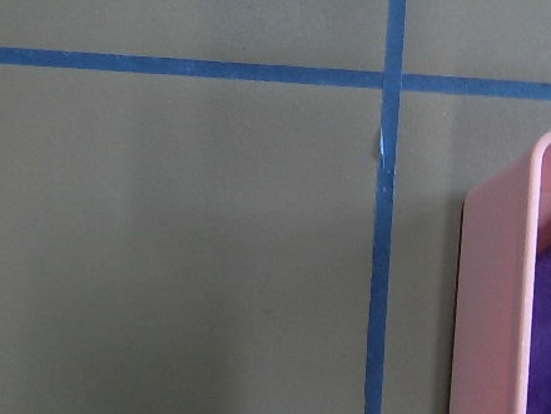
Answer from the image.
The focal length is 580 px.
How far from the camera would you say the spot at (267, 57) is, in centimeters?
34.4cm or so.

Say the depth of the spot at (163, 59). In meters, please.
0.342m.

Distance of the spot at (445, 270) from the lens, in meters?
I'd say 0.336m.

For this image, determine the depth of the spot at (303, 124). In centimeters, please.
Maybe 34.1cm.

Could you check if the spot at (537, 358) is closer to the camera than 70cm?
Yes.

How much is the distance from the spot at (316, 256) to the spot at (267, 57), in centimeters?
It's about 12.1cm.

